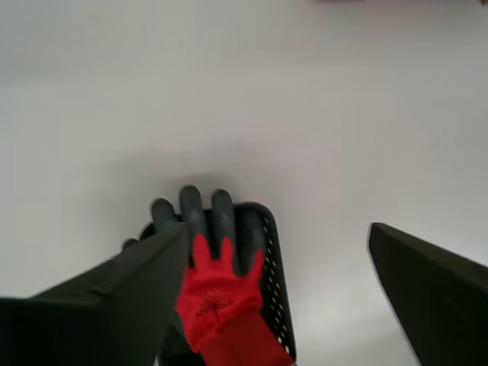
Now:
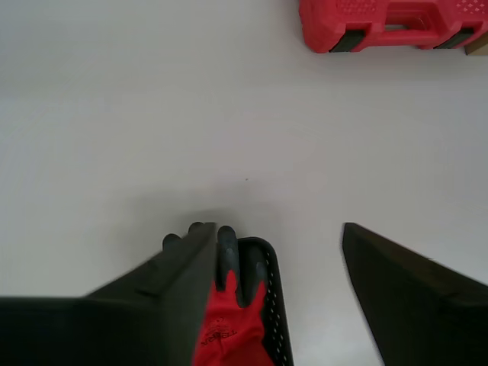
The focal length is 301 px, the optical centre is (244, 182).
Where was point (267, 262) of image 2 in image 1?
[265, 229]
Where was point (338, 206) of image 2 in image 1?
[340, 169]
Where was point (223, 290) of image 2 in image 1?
[218, 259]
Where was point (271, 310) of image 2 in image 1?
[270, 280]
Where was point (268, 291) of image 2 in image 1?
[266, 260]
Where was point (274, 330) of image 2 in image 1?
[273, 300]
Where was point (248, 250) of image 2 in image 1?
[244, 216]
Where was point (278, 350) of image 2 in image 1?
[277, 320]
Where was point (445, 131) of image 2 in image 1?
[453, 90]
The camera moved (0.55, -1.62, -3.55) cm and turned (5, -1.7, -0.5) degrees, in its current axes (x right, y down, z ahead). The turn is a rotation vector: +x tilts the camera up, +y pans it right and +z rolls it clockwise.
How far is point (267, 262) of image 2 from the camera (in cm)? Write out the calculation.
In image 1: (265, 229)
Lens distortion: small
With the camera's turn undone = (265, 229) rotated by (-5, 1.7, 0.5) degrees = (274, 257)
Shift in x = 274 - 267 = 7 px, too small to triangulate
Depth by eye ≈ 38.8 cm
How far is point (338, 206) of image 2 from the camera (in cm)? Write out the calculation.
In image 1: (340, 169)
Lens distortion: small
With the camera's turn undone = (340, 169) rotated by (-5, 1.7, 0.5) degrees = (350, 196)
Shift in x = 350 - 338 = 12 px
Pixels from centre = 350 - 244 = 106 px
Depth = (focal length · move right - pixels from centre · move ahead) / shift = (301 · 0.55 - 106 · (-3.55)) / 12 = (165.55 - (-376.3)) / 12 = 541.85 / 12 = 45.2 cm
